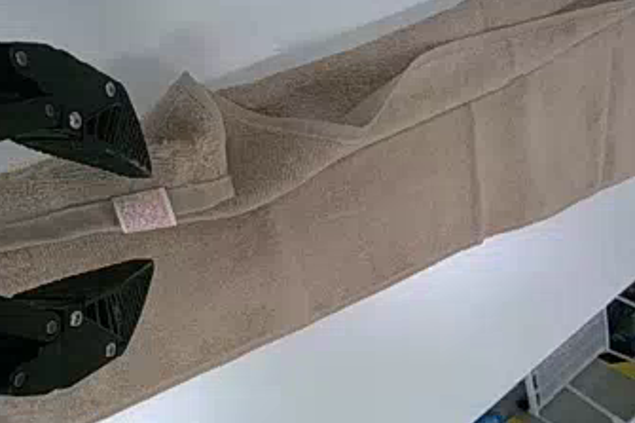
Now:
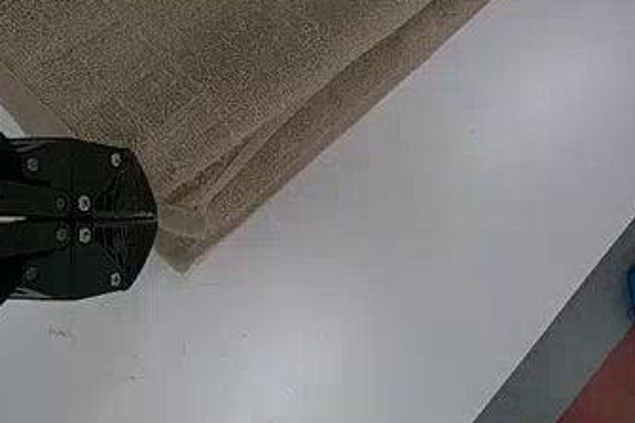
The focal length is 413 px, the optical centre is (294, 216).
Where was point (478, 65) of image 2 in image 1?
[261, 389]
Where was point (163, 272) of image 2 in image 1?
out of view
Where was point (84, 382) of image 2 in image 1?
out of view
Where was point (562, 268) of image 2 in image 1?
out of view
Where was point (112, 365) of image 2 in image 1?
out of view
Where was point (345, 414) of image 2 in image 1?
out of view
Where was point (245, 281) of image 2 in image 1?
out of view
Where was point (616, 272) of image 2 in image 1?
hidden
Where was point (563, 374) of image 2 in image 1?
out of view
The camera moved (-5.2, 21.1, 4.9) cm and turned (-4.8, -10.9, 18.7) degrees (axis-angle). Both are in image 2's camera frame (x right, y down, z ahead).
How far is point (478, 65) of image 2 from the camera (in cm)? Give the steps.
Match in image 1: (261, 389)
Lens distortion: small
With the camera's turn undone = (261, 389) rotated by (4.8, 10.9, -18.7) degrees = (389, 341)
Disparity in y = 341 - 65 = 276 px
Pixels from centre = 341 - 216 = 125 px
Depth = (focal length · move down - pixels from centre · move ahead) / disparity = (413 · 21.1 - 125 · 4.9) / 276 = (8714.3 - 612.5) / 276 = 8101.8 / 276 = 29.4 cm
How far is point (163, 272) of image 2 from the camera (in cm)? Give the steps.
Match in image 1: out of view, so can't triangulate
Depth ≈ 25.0 cm
